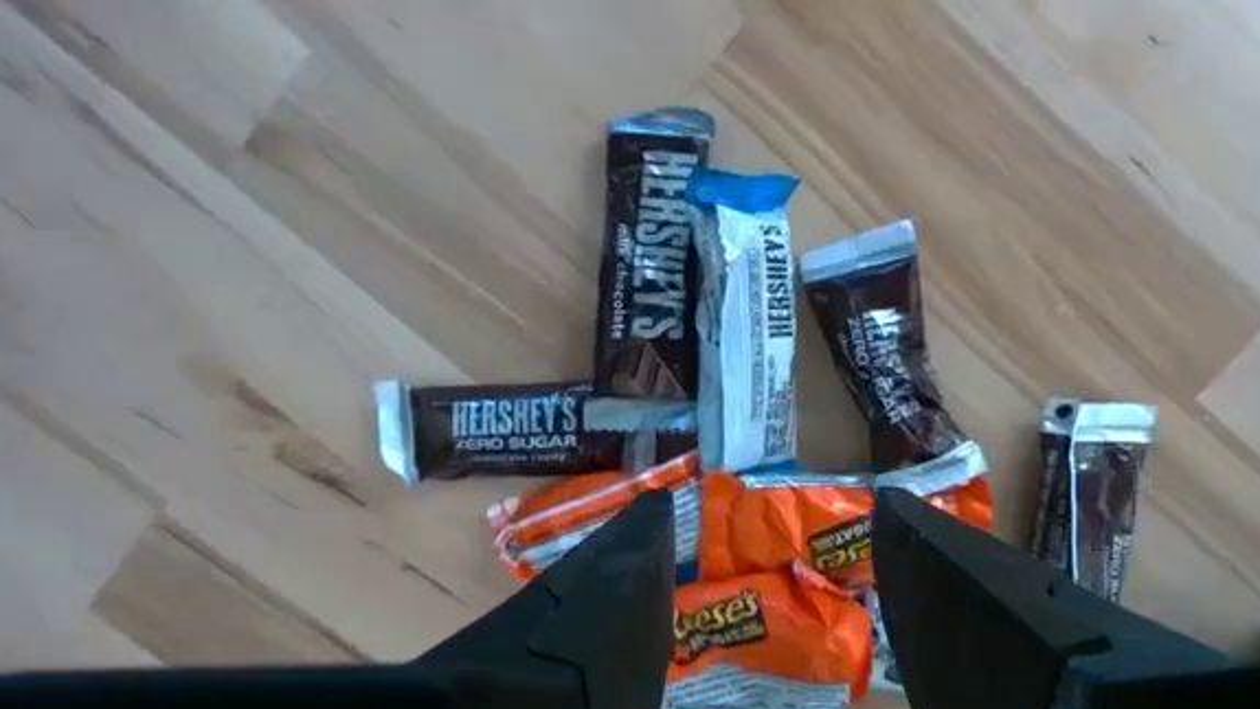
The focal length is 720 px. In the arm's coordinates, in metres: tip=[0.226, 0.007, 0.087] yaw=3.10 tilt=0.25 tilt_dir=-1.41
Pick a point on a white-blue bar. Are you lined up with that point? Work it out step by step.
White-blue bar: at (747, 330)
Going straight down, the gripper lands at: (772, 426)
Offset right in the picture ≈ -0.007 m
Offset up in the picture ≈ 0.026 m
Picture right, in the arm's axes = (cos(yaw), sin(yaw)) = (cos(3.10), sin(3.10)) = (-0.999, 0.042)
Picture up, in the arm's axes = (-sin(yaw), cos(yaw)) = (-0.042, -0.999)
Move = offset right × picture right + offset up × picture up = -0.007 × (-0.999, 0.042) + 0.026 × (-0.042, -0.999) = (0.006, -0.026) m
New position = tip + move = (0.226, 0.007) + (0.006, -0.026) = (0.232, -0.019) m
Length of the move = √(0.006² + (-0.026)²) = 0.027 m
Lined up (within 0.02 m)? 0.027 ≥ 0.02, so no
